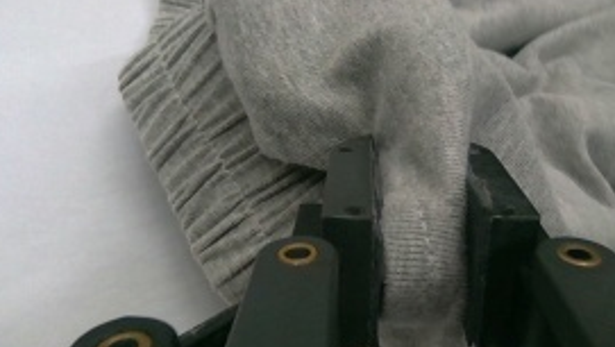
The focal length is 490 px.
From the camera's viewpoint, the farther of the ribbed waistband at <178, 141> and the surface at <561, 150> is the surface at <561, 150>.
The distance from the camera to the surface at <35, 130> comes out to 17.6 centimetres.
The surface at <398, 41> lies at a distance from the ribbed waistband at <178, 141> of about 8.7 centimetres.
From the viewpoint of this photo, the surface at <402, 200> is 9.3 centimetres away.
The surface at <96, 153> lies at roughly 17.4 centimetres from the camera.
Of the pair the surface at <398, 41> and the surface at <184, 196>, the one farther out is the surface at <184, 196>.
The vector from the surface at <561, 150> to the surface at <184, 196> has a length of 15.1 centimetres.
